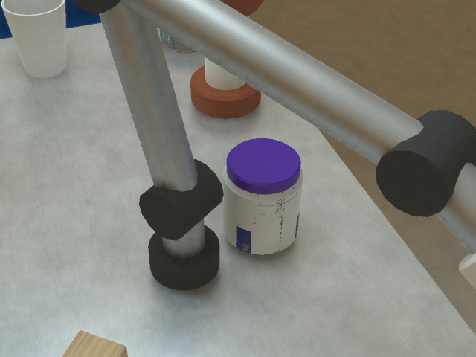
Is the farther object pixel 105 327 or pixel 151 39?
pixel 105 327

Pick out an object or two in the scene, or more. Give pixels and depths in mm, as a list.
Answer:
- cup [39, 34]: 971 mm

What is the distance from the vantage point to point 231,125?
94.7 cm

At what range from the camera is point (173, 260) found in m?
0.71

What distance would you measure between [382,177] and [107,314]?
1.086 feet

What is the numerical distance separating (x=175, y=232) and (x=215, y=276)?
9.6 centimetres

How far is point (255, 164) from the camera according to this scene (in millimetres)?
724

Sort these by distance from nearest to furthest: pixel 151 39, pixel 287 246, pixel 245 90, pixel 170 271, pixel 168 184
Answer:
1. pixel 151 39
2. pixel 168 184
3. pixel 170 271
4. pixel 287 246
5. pixel 245 90

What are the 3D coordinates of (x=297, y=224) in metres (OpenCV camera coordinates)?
(0.064, 0.051, 0.770)

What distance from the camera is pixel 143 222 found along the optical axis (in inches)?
31.74

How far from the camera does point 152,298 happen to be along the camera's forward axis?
72.3cm

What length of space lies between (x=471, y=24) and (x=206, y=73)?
7.141 feet

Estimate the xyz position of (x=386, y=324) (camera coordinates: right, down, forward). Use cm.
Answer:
(14.7, 14.5, 70.3)

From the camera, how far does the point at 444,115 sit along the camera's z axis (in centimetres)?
52.3

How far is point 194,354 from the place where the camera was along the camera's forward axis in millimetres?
673

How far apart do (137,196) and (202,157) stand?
10.6 cm

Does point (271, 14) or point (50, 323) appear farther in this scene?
point (271, 14)

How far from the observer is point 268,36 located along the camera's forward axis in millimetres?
536
